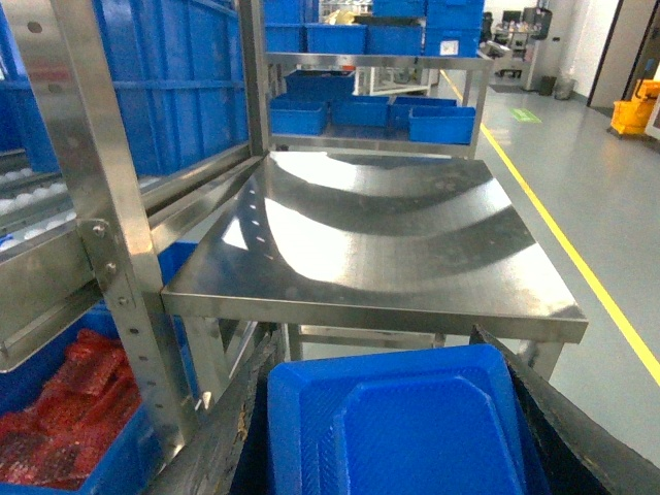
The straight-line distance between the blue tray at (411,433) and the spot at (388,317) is 46.9 cm.
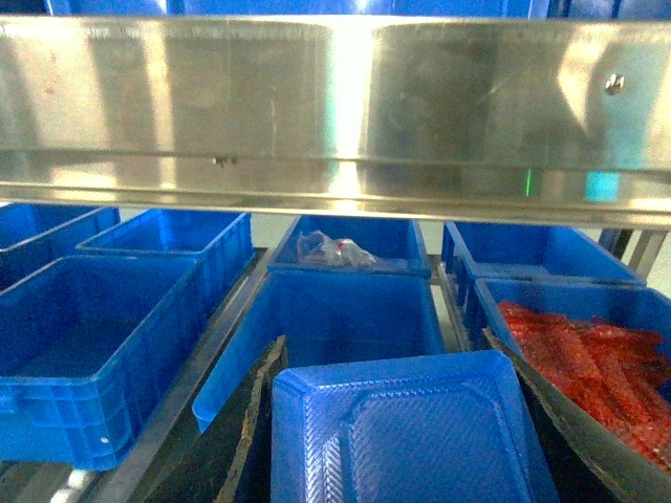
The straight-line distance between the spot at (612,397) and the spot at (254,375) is 74.4 cm.
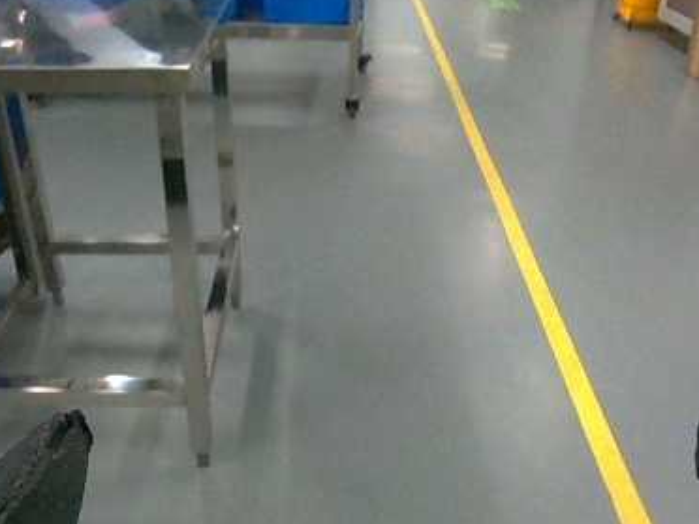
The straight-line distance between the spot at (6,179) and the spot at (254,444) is 86.8 cm.
